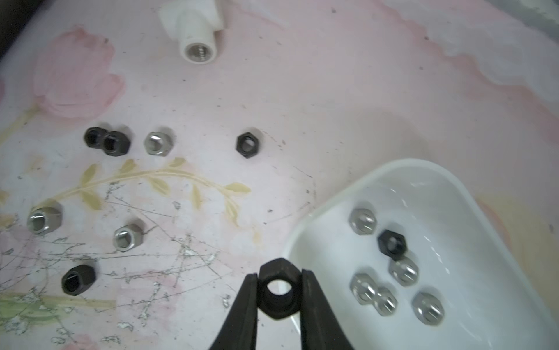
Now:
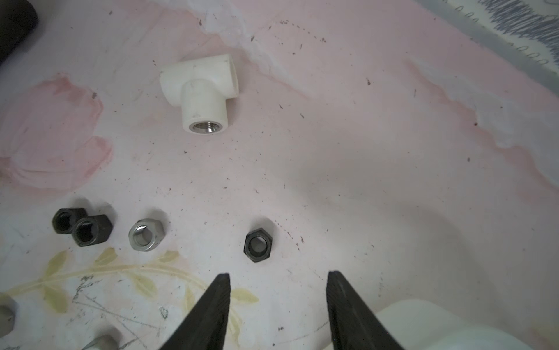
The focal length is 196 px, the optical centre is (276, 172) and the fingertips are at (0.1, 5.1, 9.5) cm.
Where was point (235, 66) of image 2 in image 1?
[220, 2]
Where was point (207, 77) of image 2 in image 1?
[197, 8]
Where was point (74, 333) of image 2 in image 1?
[109, 224]
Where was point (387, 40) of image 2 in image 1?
out of view
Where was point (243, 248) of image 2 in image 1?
[236, 147]
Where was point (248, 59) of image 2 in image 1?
[231, 0]
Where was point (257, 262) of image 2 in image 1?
[247, 159]
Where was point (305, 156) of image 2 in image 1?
[283, 75]
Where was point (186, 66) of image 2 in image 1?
[179, 2]
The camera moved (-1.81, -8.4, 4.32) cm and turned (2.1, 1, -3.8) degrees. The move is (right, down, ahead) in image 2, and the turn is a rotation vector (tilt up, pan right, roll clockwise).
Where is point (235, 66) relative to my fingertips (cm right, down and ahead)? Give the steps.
Same point in image 1: (220, 2)
Lens distortion: small, but non-square pixels can throw off triangulation
Estimated depth ≈ 21.2 cm
Right of the camera ≈ -4.4 cm
Down from the camera ≈ -10.7 cm
From the fingertips = (right, down, depth) - fingertips = (-4.4, -10.7, 21.2) - (0.1, 5.1, 9.5) = (-4.5, -15.8, 11.7) cm
Would the fingertips close on that exact spot? no
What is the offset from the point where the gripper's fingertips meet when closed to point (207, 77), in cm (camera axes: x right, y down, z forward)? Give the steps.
Same point in image 1: (197, 8)
Lens distortion: small, but non-square pixels can throw off triangulation
Estimated depth ≈ 17.7 cm
Right of the camera ≈ -6.2 cm
Down from the camera ≈ -8.0 cm
From the fingertips = (right, down, depth) - fingertips = (-6.2, -8.0, 17.7) - (0.1, 5.1, 9.5) = (-6.3, -13.1, 8.2) cm
Would the fingertips close on that exact spot? no
